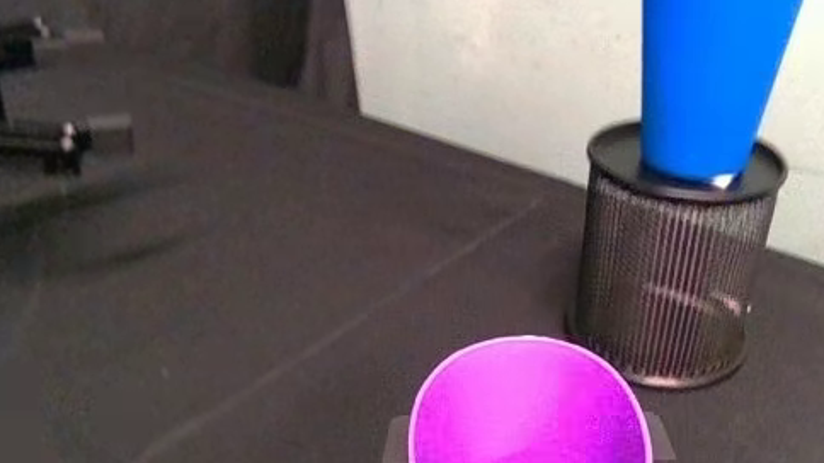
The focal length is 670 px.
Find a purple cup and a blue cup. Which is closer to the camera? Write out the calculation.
Purple cup: at (528, 429), depth ~ 17.1 cm
Blue cup: at (721, 12), depth ~ 23.6 cm
Depths: 17.1 < 23.6
Closer to the camera: purple cup
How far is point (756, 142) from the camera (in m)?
0.300
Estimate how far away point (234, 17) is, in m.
0.888
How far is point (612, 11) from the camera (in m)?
0.726
